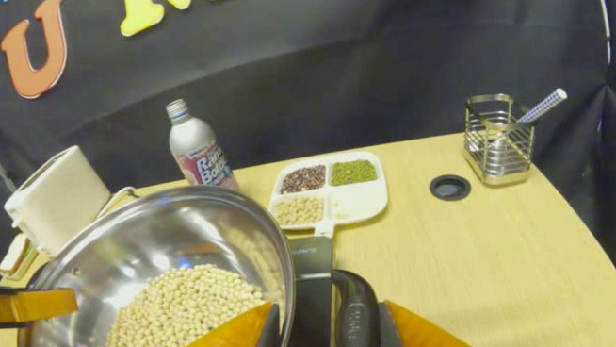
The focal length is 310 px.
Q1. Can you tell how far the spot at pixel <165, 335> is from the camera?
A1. About 17.0 cm from the camera.

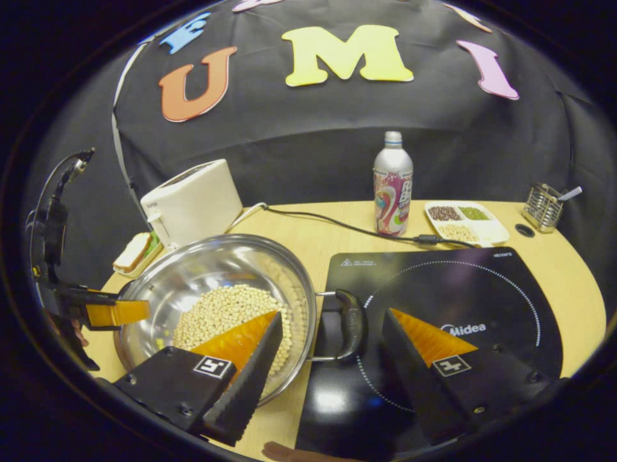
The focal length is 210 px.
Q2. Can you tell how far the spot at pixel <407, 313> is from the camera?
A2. About 16.6 cm from the camera.

